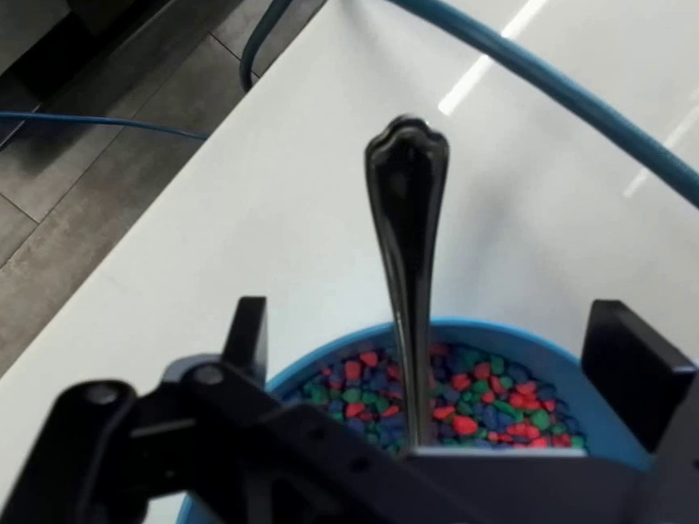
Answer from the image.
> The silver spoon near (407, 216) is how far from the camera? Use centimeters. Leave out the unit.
16.5
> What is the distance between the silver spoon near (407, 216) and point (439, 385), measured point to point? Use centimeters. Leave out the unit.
8.2
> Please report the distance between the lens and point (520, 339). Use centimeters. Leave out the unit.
20.2
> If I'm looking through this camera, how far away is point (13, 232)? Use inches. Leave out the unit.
40.0
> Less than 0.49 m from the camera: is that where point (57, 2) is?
no
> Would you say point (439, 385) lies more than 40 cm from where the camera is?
no
